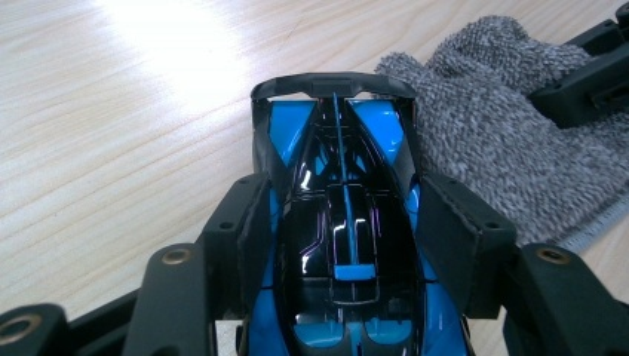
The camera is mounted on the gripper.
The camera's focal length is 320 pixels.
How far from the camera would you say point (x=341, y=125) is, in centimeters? ~10.7 cm
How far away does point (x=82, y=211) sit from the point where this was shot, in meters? ~0.136 m
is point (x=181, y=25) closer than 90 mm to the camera no
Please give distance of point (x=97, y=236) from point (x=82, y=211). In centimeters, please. ~1.5 cm
